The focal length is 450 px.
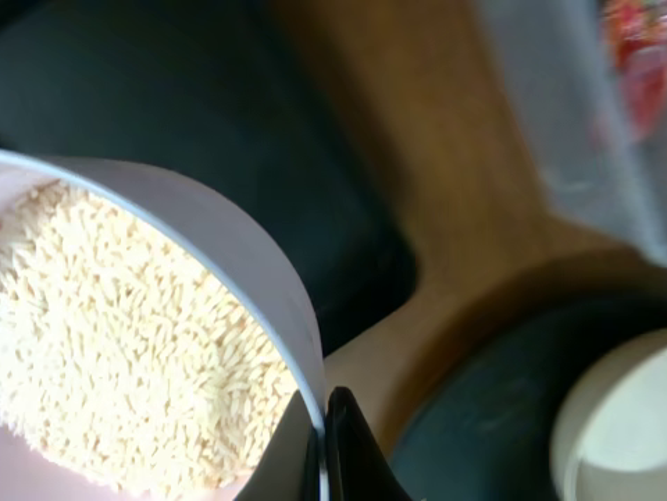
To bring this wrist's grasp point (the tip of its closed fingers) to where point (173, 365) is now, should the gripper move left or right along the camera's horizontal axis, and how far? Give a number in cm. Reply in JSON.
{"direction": "left", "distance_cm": 4.5}

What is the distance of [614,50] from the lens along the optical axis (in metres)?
0.28

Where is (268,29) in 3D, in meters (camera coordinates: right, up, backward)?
(-0.037, 0.126, -0.256)

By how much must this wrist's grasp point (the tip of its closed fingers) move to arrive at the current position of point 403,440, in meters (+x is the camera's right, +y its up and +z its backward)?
(0.055, -0.111, -0.249)

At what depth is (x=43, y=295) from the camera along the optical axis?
0.13 m

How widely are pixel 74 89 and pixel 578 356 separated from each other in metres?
0.39

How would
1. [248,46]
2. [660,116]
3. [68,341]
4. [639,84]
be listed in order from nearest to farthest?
[68,341], [248,46], [639,84], [660,116]

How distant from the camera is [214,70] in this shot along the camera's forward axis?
0.26 m

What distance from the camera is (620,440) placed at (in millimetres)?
382

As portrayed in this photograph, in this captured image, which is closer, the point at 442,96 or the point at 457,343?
the point at 442,96

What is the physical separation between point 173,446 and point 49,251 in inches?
2.64

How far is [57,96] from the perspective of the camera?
245 mm

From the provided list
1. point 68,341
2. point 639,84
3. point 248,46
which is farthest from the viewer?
point 639,84

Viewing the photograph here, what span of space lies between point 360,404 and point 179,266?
0.786 feet

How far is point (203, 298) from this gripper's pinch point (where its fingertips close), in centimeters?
5.1

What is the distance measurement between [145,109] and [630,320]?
15.02 inches

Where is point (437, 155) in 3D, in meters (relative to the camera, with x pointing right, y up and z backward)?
(0.068, 0.062, -0.296)

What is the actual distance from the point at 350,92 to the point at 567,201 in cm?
16.5

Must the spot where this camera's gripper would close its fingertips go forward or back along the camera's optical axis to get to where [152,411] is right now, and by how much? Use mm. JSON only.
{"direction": "forward", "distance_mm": 39}

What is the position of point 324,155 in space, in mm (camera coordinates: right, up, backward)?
(-6, 59, -279)

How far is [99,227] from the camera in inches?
4.84

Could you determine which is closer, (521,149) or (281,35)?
(281,35)

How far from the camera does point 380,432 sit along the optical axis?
339 millimetres

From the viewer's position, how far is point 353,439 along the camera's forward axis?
2.74 inches

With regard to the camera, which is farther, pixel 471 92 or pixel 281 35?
pixel 471 92

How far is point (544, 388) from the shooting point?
0.36 meters

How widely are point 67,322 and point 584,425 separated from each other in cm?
34.6
